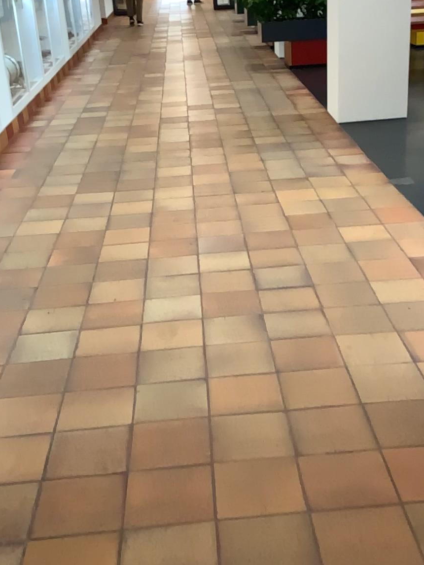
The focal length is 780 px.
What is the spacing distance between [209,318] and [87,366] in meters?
0.57

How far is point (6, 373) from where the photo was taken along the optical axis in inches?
115

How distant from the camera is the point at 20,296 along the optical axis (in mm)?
3576

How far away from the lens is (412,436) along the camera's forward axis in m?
2.40

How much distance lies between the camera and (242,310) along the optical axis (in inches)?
129

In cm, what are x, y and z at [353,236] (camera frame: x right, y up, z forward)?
(72, 23, 394)

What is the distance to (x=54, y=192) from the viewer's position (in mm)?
4934

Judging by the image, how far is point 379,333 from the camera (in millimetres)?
3032

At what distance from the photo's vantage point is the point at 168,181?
16.3 feet

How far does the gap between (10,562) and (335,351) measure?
1.39 meters

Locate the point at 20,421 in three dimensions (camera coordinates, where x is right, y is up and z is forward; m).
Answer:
(-0.63, -0.46, 2.63)

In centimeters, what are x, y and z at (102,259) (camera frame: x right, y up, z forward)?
(-54, 12, 391)

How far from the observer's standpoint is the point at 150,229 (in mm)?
4237

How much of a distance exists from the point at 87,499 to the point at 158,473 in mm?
214

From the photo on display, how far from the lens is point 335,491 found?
219 centimetres
